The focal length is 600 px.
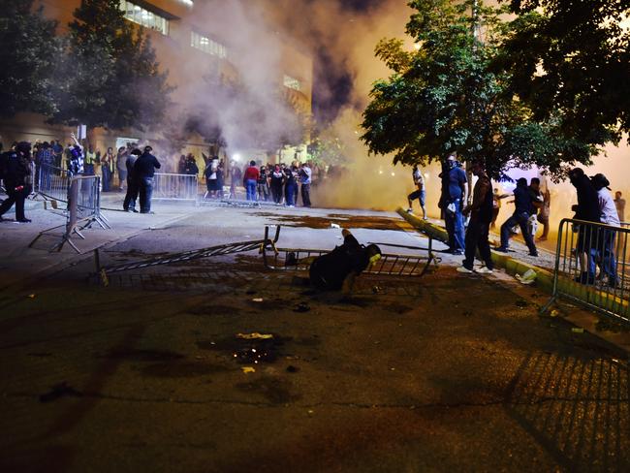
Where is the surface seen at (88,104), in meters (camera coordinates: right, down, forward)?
(-10.69, -6.25, 28.30)

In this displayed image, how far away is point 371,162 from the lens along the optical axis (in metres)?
46.3

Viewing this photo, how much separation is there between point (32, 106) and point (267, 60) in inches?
616

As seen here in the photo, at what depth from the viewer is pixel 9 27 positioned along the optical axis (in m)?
23.8

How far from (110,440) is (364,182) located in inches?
1177

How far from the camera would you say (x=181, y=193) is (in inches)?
749

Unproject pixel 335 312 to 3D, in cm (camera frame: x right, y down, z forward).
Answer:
(20, 71, 561)

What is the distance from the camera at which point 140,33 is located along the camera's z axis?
31703 millimetres

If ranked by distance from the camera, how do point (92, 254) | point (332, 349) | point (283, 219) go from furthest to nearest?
point (283, 219), point (92, 254), point (332, 349)

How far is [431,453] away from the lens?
2.84 meters

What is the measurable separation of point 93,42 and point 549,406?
29.2 metres

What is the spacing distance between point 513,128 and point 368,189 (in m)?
19.3

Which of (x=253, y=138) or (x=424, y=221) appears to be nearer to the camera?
(x=424, y=221)

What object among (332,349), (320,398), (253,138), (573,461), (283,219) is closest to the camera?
(573,461)

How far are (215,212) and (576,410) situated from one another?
14323 millimetres

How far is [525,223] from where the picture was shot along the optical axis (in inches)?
412

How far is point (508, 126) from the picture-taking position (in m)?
11.8

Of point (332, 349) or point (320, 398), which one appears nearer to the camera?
point (320, 398)

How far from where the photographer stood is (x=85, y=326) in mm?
4727

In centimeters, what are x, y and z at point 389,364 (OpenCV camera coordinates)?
(51, 88, 412)

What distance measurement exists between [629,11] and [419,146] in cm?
692

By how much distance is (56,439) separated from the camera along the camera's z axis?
277 cm

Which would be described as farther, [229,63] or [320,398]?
[229,63]
